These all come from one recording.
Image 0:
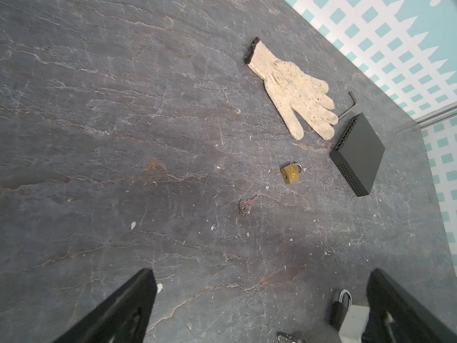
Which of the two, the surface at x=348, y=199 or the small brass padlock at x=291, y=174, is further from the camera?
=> The surface at x=348, y=199 is deeper.
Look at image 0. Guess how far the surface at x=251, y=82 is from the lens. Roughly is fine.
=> The surface at x=251, y=82 sits about 34 centimetres away.
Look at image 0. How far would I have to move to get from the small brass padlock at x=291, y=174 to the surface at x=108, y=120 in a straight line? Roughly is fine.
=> Somewhere around 24 centimetres.
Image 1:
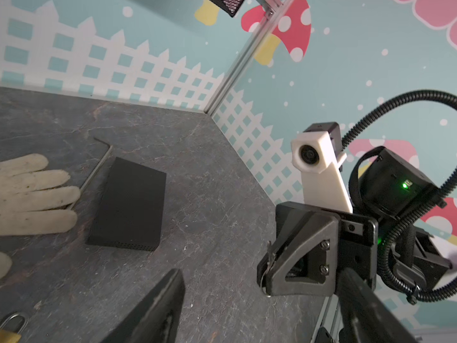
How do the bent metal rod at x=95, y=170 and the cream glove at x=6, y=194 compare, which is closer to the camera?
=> It looks like the cream glove is nearer.
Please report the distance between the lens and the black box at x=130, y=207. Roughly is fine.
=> Roughly 40 centimetres.
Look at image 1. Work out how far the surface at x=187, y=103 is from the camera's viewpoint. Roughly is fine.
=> I'd say 81 centimetres.
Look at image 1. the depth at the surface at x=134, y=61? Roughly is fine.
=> It's about 58 centimetres away.
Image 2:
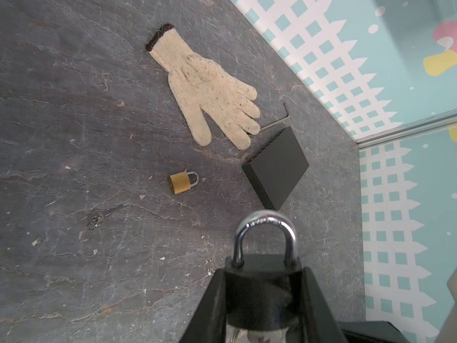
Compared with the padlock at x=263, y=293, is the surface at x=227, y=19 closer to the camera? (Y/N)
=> N
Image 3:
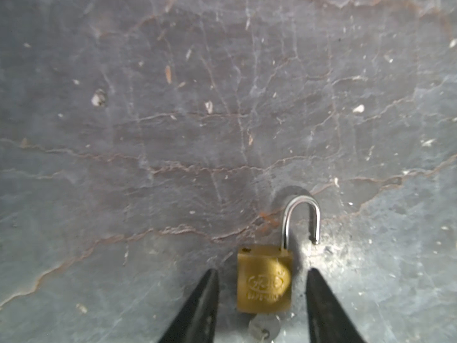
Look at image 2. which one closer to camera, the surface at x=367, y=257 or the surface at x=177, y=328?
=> The surface at x=177, y=328.
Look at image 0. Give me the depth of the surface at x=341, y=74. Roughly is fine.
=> I'd say 49 centimetres.
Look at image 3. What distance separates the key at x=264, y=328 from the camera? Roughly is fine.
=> Around 11 centimetres.
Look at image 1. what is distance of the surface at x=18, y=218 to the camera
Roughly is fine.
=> Roughly 33 centimetres.
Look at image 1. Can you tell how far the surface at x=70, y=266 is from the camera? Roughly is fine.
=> About 33 centimetres from the camera.
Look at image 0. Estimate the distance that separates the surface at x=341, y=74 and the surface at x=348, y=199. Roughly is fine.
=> 31 centimetres
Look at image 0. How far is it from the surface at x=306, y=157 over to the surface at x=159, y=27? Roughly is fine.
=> Best guess: 28 centimetres.
